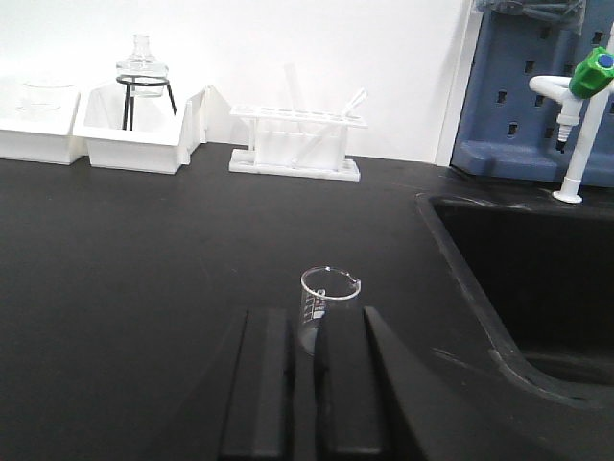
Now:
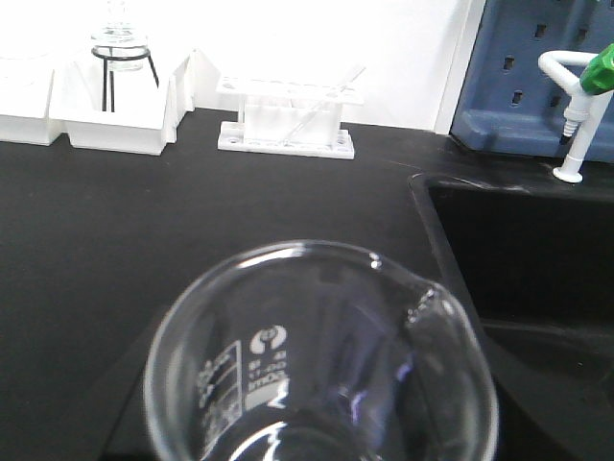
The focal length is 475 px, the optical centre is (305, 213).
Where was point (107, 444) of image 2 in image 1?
on the gripper
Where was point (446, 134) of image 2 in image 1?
[447, 166]
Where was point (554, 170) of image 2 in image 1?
[554, 193]
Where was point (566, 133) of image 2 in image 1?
[560, 139]
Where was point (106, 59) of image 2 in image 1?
[128, 84]
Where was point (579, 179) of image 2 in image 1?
[579, 200]
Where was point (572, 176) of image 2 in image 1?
[571, 197]
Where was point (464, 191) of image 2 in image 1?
[468, 209]
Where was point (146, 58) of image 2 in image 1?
[165, 86]
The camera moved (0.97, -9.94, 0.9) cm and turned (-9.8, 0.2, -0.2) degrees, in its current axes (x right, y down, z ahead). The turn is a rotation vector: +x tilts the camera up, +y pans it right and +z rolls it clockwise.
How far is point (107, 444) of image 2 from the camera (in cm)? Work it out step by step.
In image 1: it moves with the camera, so can't triangulate
Depth by eye ~ 7.3 cm
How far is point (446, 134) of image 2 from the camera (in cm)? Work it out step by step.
In image 1: (447, 166)
Lens distortion: small
With the camera's turn undone = (447, 166) rotated by (9.8, -0.2, 0.2) degrees = (450, 82)
Shift in y = 82 - 134 = -52 px
Pixels from centre = 82 - 213 = -131 px
Depth = (focal length * move down - pixels from centre * move ahead) / shift = (475 * (-9.94) - (-131) * 0.9) / (-52) = (-4721.5 - (-117.9)) / (-52) = -4603.6 / (-52) = 88.5 cm
